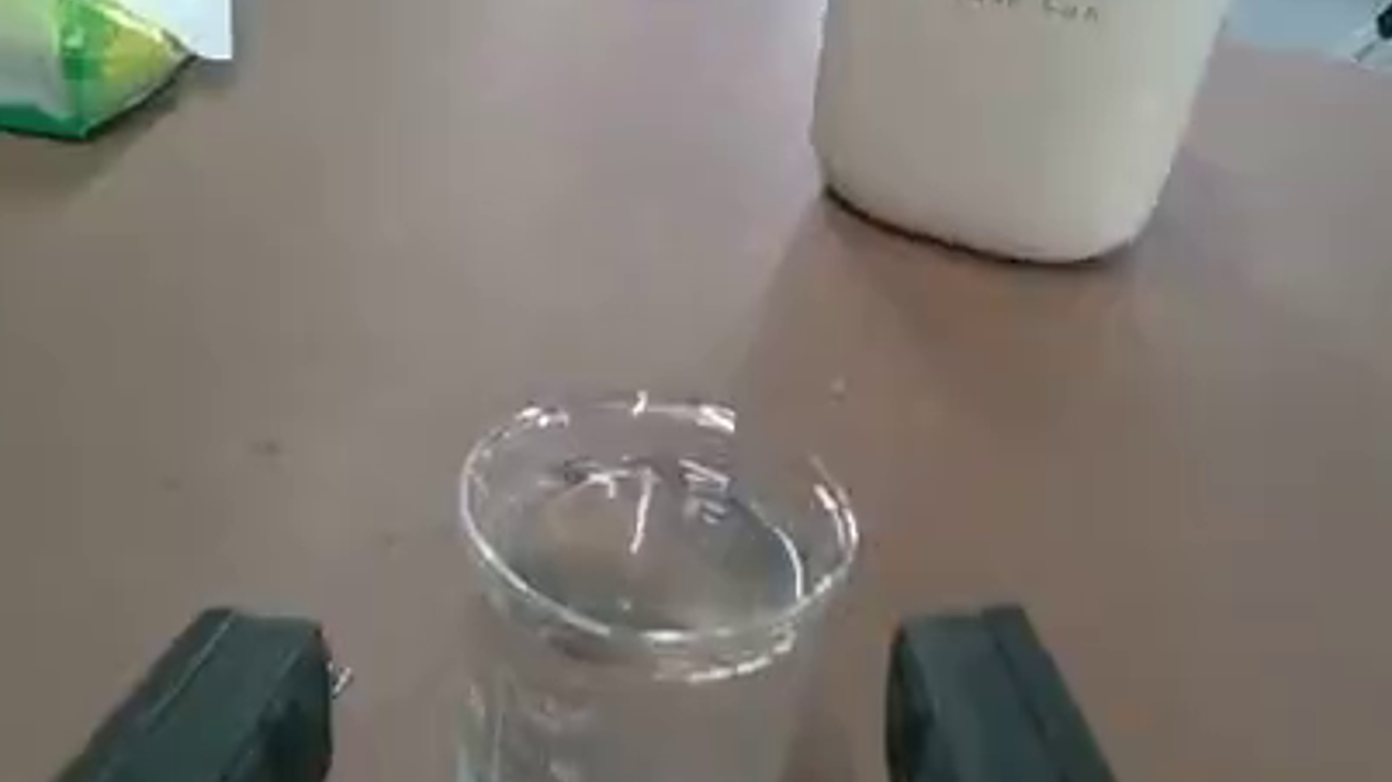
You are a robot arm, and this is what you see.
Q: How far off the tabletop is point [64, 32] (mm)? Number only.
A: 37
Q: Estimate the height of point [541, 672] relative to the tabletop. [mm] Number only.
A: 62
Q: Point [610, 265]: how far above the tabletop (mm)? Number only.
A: 0
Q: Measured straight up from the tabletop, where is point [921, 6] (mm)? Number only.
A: 82
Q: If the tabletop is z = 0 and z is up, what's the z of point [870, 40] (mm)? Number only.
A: 64
